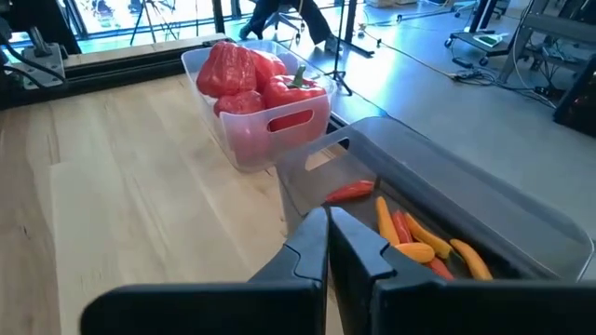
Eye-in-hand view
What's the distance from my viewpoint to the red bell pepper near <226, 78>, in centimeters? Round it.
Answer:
36 centimeters
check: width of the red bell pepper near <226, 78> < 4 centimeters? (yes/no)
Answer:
no
